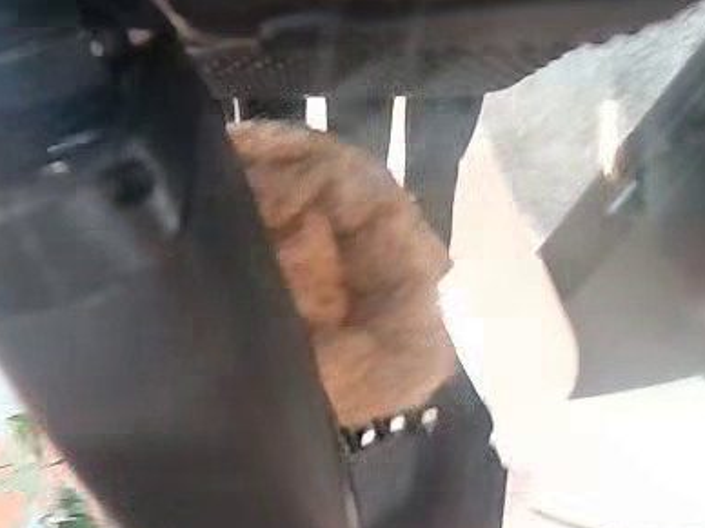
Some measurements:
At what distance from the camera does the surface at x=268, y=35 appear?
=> Depth: 0.064 m.
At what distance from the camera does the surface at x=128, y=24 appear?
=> Depth: 0.058 m.
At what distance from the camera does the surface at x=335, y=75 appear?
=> Depth: 0.075 m.
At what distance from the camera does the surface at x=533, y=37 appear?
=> Depth: 0.066 m.
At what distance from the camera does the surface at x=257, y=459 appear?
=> Depth: 0.078 m.
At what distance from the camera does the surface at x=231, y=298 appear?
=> Depth: 0.069 m.
